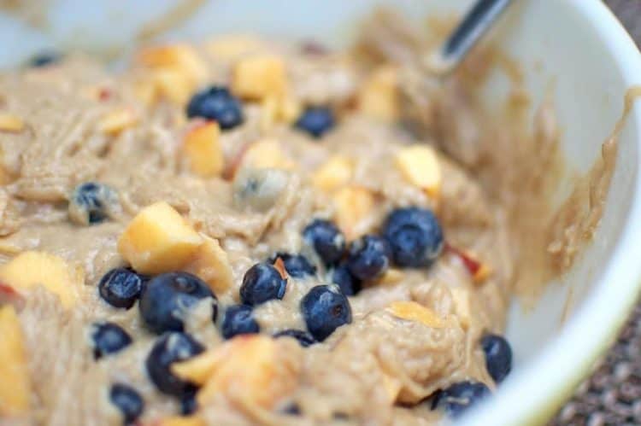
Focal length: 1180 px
How far is the chunk of fruit in batter near [252, 370] to the pale yellow fruit cube near [158, 240]? No need to be exact. Don't use digits.
Forty-three millimetres.

need width of the chunk of fruit in batter near [252, 370]
No need to be exact. Don't use digits.
Seventeen millimetres.

Would you say the fresh blueberry near [173, 300] is wider than 26 millimetres?
No.

